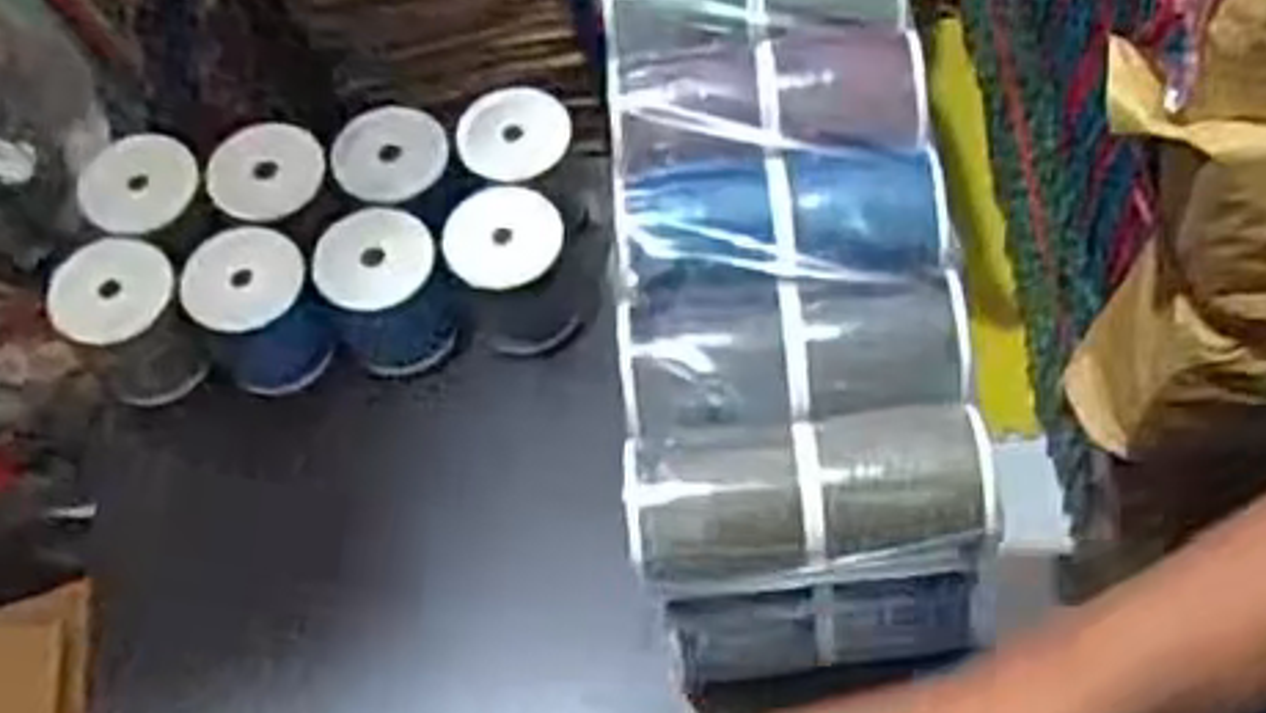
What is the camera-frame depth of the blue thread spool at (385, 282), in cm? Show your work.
Opposite edges: (385, 207), (385, 378)
Actual size across the view ≈ 8.2 cm
Apparent size = 378 − 207 = 171 px
Focal length ≈ 1570 px
Depth = focal length × actual size ÷ apparent size = 1570 × 8.2 ÷ 171 = 75.3 cm
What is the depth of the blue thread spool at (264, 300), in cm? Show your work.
Opposite edges: (224, 228), (282, 396)
Actual size across the view ≈ 8.4 cm
Apparent size = √((282 − 224)² + (396 − 228)²) = 178 px
Depth = focal length × actual size ÷ apparent size = 1570 × 8.4 ÷ 178 = 74.1 cm
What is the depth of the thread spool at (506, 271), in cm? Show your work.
Opposite edges: (516, 185), (517, 358)
Actual size across the view ≈ 8.3 cm
Apparent size = √((517 − 516)² + (358 − 185)²) = 173 px
Depth = focal length × actual size ÷ apparent size = 1570 × 8.3 ÷ 173 = 75.3 cm
